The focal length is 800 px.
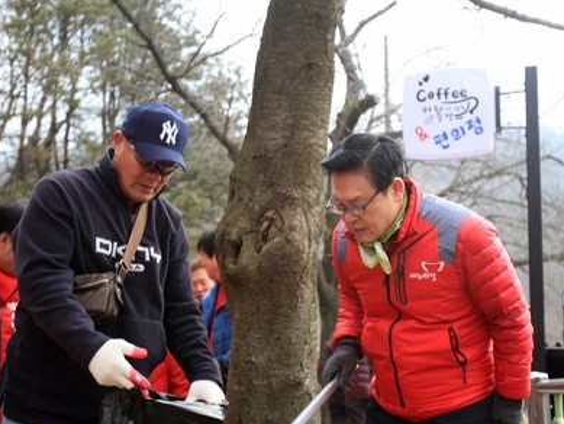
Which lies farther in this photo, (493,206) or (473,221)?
(493,206)

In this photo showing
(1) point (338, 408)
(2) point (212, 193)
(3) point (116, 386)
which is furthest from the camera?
(2) point (212, 193)

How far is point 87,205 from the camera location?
2.69 meters

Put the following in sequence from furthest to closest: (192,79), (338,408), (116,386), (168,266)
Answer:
(192,79), (338,408), (168,266), (116,386)

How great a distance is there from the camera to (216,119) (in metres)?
11.9

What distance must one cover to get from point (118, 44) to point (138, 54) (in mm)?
579

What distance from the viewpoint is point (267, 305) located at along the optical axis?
3.39 m

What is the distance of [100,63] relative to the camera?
53.2 feet

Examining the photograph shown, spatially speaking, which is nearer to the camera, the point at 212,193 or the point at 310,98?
the point at 310,98

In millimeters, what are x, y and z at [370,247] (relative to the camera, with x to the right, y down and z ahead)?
(313, 126, 2822)

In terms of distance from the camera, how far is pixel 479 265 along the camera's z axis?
8.76ft

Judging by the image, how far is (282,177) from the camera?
3495mm

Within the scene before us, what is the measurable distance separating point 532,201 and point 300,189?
9.31 ft

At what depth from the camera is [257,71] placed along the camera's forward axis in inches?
146

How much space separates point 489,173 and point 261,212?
11444 millimetres

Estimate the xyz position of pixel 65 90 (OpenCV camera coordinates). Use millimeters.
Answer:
(-4286, -2403, 16428)

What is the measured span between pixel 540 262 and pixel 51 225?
4133mm

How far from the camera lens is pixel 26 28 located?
15755 millimetres

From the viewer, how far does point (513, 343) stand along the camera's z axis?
2681mm

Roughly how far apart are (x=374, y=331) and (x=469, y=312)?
0.35 metres

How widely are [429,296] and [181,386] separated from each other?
6.17 ft

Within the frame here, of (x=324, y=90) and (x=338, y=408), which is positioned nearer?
(x=324, y=90)

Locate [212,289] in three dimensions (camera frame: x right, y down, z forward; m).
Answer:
(-0.51, 0.57, 5.94)
